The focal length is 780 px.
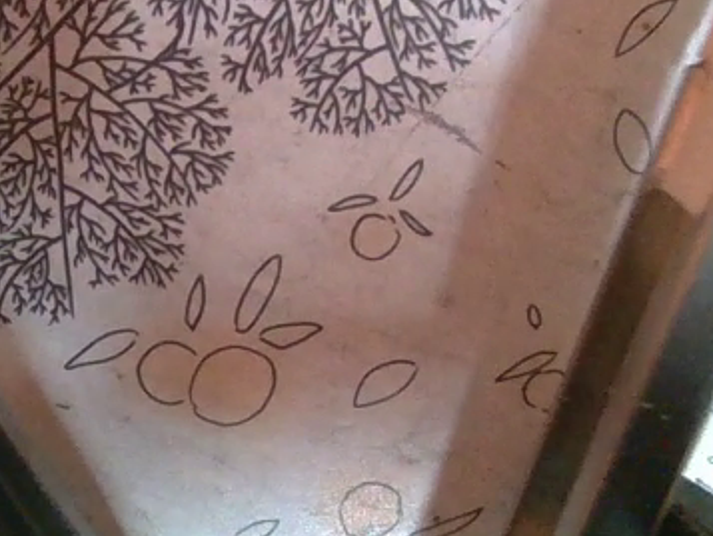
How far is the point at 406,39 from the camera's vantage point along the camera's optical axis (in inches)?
3.18

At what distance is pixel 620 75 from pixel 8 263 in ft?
0.228

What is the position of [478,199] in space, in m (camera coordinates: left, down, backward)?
(-0.013, -0.008, -0.087)

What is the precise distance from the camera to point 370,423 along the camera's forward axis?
3.74 inches

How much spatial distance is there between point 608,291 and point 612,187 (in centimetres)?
1.2

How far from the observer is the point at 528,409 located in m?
0.097

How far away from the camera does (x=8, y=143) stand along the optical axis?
0.079 meters

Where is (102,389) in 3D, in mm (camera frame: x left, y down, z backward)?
(30, 14, -90)

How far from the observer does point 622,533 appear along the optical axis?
8.6 cm

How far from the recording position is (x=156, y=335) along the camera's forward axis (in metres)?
0.088

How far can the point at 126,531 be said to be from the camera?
9.6 cm

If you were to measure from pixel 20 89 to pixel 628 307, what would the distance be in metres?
0.069

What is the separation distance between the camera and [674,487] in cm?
8.3

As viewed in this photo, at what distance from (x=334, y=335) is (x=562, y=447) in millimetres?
30

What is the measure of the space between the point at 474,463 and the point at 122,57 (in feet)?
0.207

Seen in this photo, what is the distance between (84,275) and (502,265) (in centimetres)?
4.7

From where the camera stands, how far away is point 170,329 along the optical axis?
0.088 metres

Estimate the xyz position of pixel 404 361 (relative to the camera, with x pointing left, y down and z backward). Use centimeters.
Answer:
(-0.5, 1.1, -9.3)
